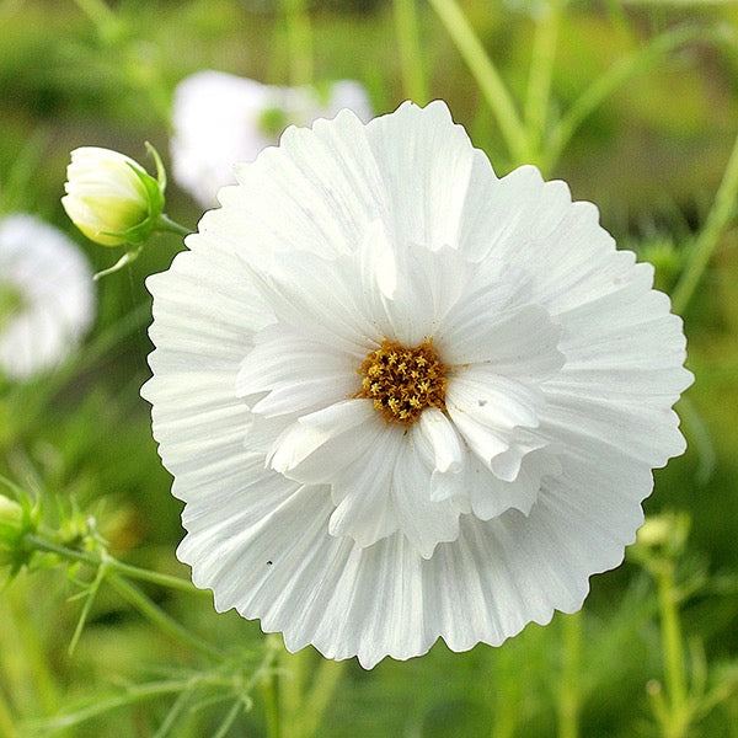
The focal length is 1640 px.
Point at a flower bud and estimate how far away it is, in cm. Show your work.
Pixel: (112, 196)
Edges: (69, 165), (155, 226)
Apparent size = √((155 − 69)² + (226 − 165)²) = 105 px
Physical size ≈ 1.4 cm
Depth = focal length × physical size ÷ apparent size = 1640 × 1.4 ÷ 105 = 21.9 cm
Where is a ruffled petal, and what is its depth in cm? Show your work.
Pixel: (294, 373)
Edges: (239, 370), (356, 376)
Apparent size = √((356 − 239)² + (376 − 370)²) = 117 px
Physical size ≈ 1.4 cm
Depth = focal length × physical size ÷ apparent size = 1640 × 1.4 ÷ 117 = 19.6 cm
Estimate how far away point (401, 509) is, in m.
0.199
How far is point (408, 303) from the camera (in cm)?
19.9
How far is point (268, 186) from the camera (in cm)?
20.4
